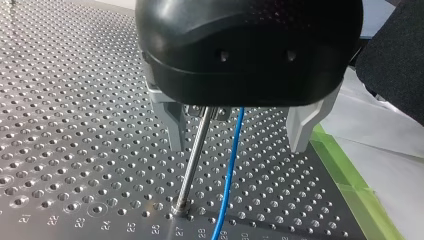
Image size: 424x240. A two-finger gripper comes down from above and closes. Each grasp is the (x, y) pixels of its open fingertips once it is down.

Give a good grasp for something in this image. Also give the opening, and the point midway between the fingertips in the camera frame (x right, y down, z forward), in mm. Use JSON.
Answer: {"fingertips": [[170, 139], [224, 161]], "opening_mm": 45, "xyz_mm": [-14, 16, 229]}

